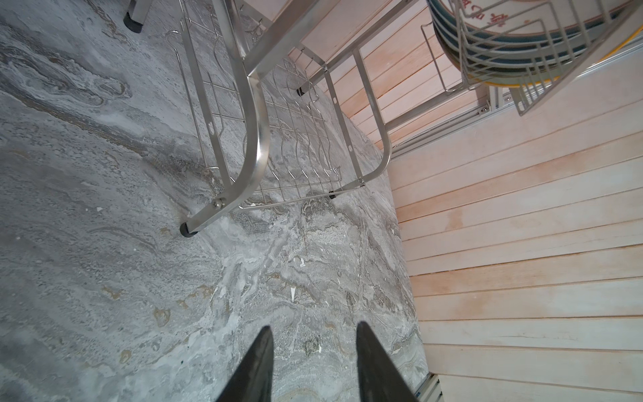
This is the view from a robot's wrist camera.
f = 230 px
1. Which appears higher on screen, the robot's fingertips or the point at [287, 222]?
the point at [287, 222]
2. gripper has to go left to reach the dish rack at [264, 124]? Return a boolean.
true
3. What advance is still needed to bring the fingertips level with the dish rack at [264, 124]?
~10.0 centimeters
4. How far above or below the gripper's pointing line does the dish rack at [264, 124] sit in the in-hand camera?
up by 6.4 centimeters
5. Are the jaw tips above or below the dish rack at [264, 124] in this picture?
below
